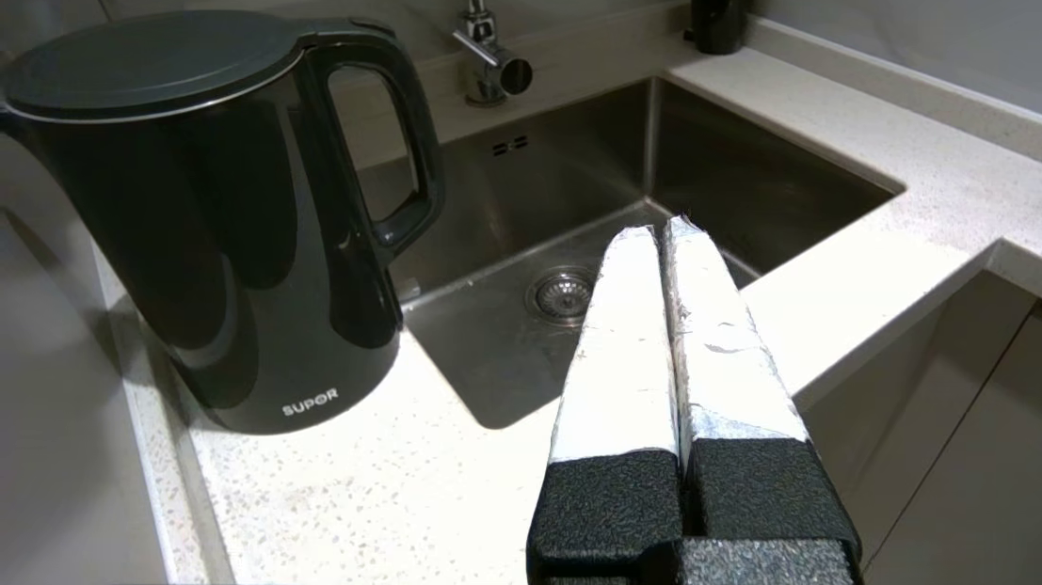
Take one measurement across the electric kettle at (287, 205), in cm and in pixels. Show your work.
Physical span ≈ 24.2 cm
Opposite edges: (148, 16), (394, 351)
Apparent span = sqrt((394 - 148)^2 + (351 - 16)^2) = 416 px
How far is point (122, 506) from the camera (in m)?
0.283
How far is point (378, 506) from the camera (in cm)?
36.6
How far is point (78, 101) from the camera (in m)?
0.257
